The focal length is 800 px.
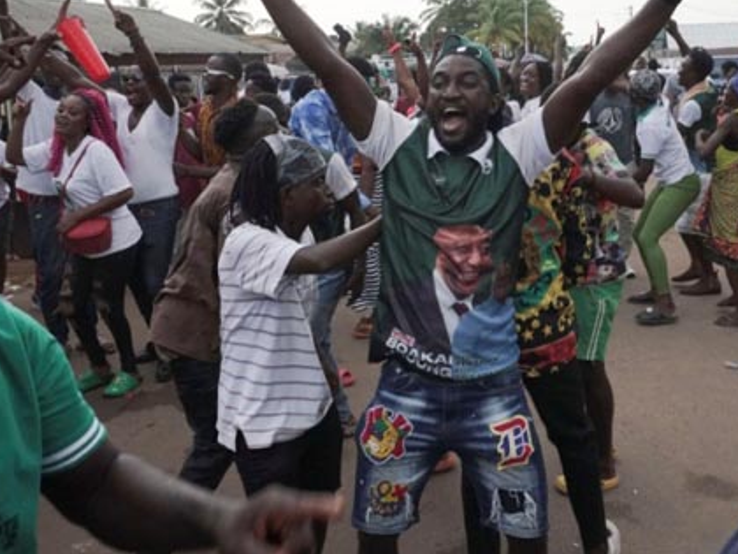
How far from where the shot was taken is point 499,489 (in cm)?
233

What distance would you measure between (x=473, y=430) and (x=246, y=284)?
81cm

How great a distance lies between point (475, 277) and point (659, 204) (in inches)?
160

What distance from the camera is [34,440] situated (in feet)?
4.24

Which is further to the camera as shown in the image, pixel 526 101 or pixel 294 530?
pixel 526 101

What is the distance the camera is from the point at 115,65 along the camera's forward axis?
1563 centimetres

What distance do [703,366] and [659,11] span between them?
135 inches

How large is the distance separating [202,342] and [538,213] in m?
1.31

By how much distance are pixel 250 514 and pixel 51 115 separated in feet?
16.3

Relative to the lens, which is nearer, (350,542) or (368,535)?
(368,535)

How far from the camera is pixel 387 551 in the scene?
240cm

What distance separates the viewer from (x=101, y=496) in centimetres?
145

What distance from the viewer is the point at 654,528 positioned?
3.36 metres

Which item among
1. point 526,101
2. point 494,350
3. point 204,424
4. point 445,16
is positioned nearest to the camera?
point 494,350

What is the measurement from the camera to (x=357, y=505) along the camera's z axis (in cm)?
240

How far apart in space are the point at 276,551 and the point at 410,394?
3.37ft

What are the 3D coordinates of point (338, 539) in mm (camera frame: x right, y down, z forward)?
(-127, 1093, 3396)

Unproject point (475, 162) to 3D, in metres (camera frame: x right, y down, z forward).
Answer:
(0.31, -0.33, 2.33)

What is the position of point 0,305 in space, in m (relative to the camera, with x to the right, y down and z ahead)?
(-0.62, 0.05, 1.38)

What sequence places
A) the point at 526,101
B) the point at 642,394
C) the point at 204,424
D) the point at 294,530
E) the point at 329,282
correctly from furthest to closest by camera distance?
the point at 526,101
the point at 642,394
the point at 329,282
the point at 204,424
the point at 294,530

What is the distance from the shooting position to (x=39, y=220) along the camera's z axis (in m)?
5.24

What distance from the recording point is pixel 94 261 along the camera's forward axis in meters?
4.84

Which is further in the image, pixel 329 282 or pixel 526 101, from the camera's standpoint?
pixel 526 101
